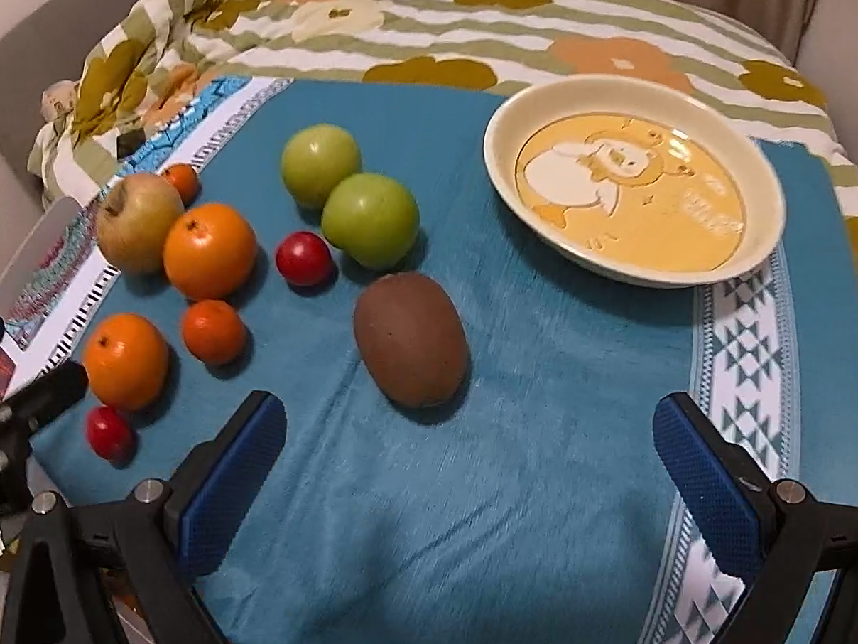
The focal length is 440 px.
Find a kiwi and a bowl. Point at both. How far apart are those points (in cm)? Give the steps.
Kiwi: at (411, 347), depth ≈ 18.3 cm
Bowl: at (761, 172), depth ≈ 24.5 cm
Gap across the image ≈ 24.9 cm
Depth gap = 24.5 − 18.3 = 6.2 cm
Straight-line distance = √(gap across the image² + depth gap²) = √(24.9² + 6.2²) = 25.7 cm
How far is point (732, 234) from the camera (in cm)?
24.4
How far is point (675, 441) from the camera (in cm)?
9.3
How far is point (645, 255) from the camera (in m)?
0.239
